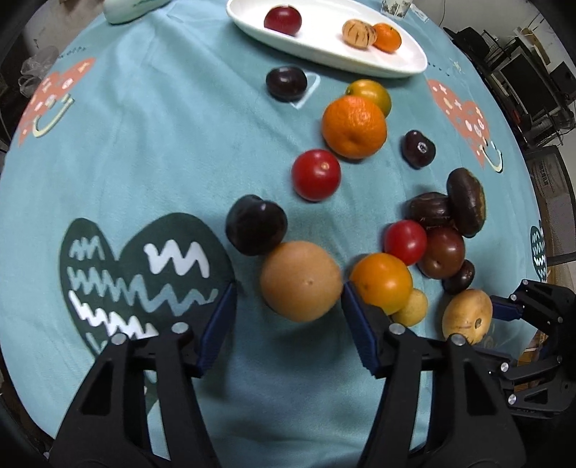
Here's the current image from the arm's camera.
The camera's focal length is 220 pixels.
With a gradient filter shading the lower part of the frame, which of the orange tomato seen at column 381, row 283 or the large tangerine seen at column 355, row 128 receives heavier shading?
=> the orange tomato
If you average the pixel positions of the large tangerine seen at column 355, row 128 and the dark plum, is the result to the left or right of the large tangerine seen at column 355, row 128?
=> left
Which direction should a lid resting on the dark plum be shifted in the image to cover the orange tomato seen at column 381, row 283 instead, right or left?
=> right
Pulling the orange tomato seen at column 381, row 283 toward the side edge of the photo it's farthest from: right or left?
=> left
